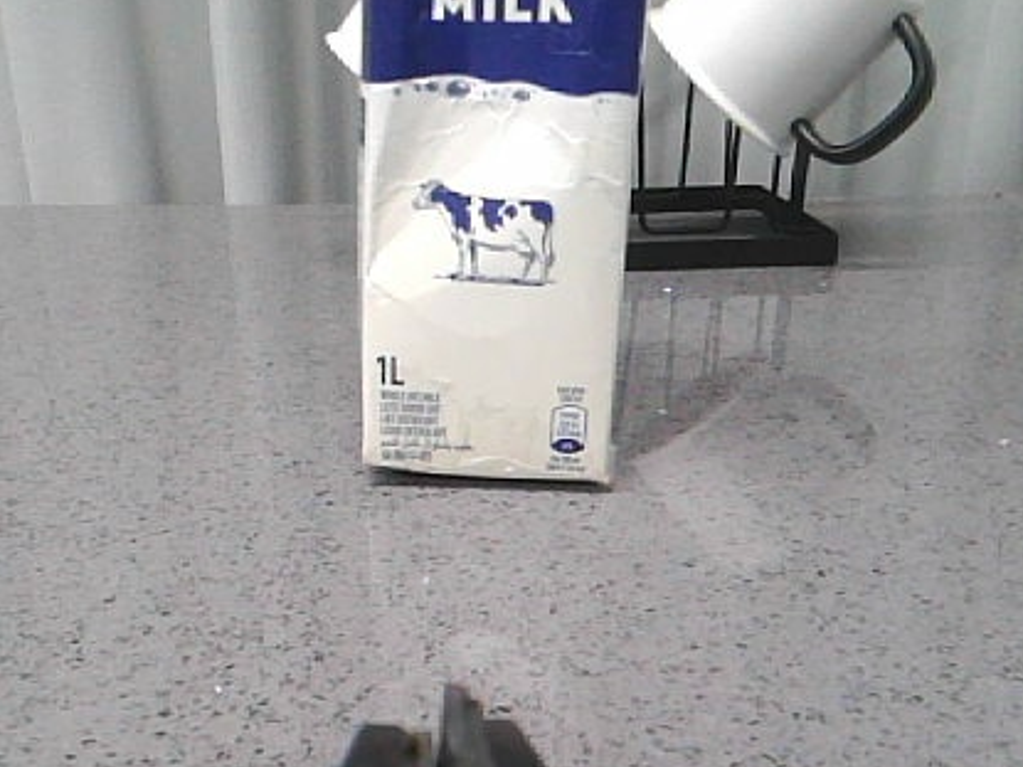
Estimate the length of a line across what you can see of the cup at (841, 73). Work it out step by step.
Actual span ≈ 10.1 cm
Opposite edges: (688, 73), (933, 73)
Apparent span = 933 − 688 = 245 px
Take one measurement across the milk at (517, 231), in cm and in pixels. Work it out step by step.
Actual span ≈ 7.2 cm
Opposite edges: (361, 227), (625, 234)
Apparent span = √((625 − 361)² + (234 − 227)²) = 264 px
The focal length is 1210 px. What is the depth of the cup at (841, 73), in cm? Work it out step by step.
Depth = focal length × actual span / apparent span = 1210 × 10.1 / 245 = 49.9 cm
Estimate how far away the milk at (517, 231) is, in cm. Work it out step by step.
Depth = focal length × actual span / apparent span = 1210 × 7.2 / 264 = 33.0 cm
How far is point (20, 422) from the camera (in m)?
0.420
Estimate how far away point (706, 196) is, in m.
0.680
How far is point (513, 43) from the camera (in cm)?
30.8
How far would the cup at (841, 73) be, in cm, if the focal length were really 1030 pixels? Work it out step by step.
Depth = focal length × actual span / apparent span = 1030 × 10.1 / 245 = 42.5 cm
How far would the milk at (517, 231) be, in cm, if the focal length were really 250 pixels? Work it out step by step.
Depth = focal length × actual span / apparent span = 250 × 7.2 / 264 = 6.8 cm
